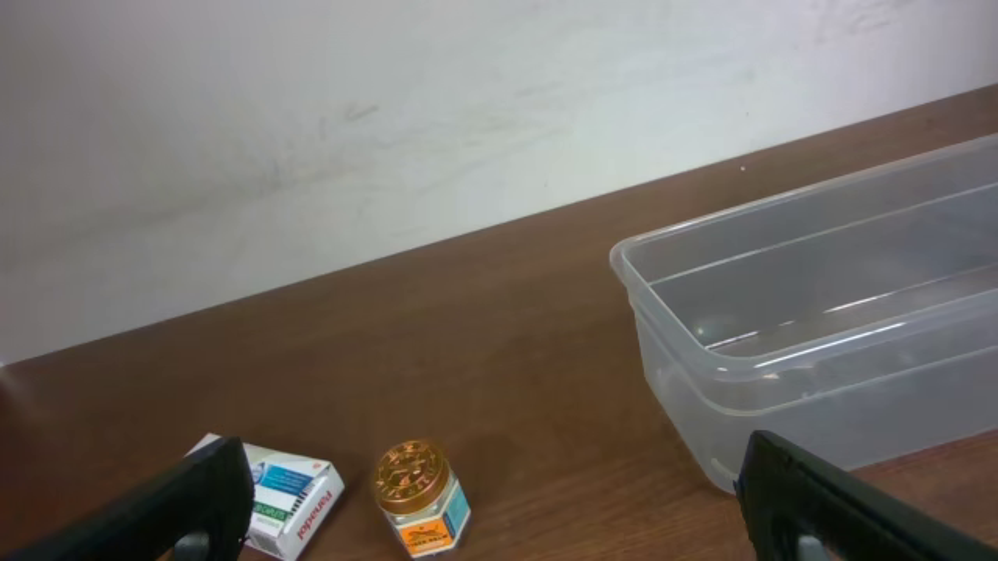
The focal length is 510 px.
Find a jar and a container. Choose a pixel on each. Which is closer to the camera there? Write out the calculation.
Jar: at (417, 488), depth ≈ 25.2 cm
Container: at (813, 295), depth ≈ 34.7 cm
Compare the depths: 25.2 < 34.7
Answer: jar
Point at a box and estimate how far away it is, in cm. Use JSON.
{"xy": [297, 480], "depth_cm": 30.2}
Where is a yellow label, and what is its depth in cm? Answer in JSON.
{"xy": [428, 536], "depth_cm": 26.3}
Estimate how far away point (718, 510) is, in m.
0.26
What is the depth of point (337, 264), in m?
0.62
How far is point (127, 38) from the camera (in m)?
0.48
